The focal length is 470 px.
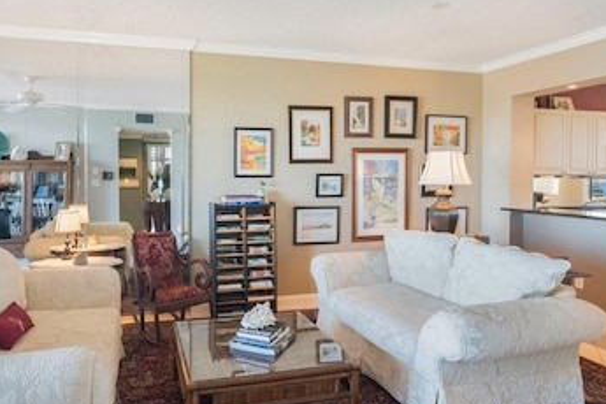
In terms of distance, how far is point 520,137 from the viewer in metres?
5.12

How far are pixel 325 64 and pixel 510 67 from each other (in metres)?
1.96

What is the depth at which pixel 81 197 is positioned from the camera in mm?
4172

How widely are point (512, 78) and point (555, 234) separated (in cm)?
165

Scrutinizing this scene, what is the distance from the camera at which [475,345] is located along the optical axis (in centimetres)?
226

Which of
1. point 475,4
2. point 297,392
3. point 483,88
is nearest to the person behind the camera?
point 297,392

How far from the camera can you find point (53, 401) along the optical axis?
1597 mm

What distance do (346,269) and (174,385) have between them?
4.78 ft

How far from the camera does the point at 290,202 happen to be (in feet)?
15.5

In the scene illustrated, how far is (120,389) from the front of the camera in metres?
2.87

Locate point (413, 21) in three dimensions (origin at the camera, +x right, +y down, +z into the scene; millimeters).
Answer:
(872, -1460, 3786)

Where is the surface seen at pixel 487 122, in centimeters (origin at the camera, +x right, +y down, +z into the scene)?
(202, -90, 535)

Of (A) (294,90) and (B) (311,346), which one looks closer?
(B) (311,346)

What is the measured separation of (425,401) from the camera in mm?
2509

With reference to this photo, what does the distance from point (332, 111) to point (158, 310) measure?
2574 mm

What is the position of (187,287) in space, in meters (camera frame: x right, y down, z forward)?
(-0.99, 0.71, 3.87)

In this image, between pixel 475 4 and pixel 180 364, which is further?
pixel 475 4

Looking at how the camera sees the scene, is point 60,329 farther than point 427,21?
No

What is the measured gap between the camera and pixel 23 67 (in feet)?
12.8

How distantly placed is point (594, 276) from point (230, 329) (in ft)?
11.2

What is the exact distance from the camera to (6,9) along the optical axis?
10.8 ft

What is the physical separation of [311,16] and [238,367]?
104 inches

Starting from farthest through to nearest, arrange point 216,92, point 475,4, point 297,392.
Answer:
1. point 216,92
2. point 475,4
3. point 297,392
